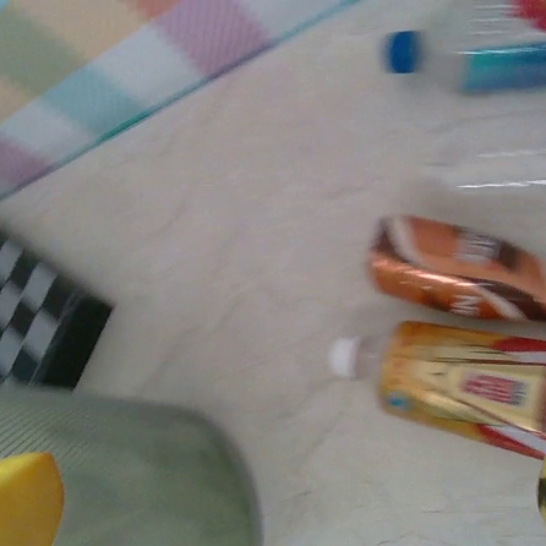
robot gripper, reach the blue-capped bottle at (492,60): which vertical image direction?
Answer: Up.
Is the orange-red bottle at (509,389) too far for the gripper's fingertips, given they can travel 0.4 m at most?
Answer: No.
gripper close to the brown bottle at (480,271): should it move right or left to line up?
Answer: Right.
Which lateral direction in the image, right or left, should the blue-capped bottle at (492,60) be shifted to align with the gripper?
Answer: Left.
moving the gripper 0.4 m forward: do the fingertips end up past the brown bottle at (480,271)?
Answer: Yes.
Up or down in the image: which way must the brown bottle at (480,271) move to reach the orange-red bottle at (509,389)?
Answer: Down.
